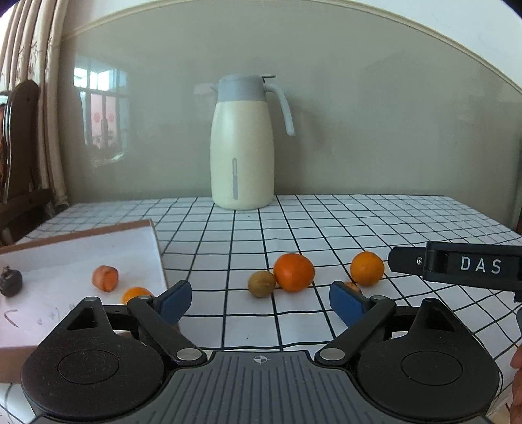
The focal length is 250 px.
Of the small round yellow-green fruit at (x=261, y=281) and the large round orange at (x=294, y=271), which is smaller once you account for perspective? small round yellow-green fruit
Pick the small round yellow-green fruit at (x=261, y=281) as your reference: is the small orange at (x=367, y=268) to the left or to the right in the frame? right
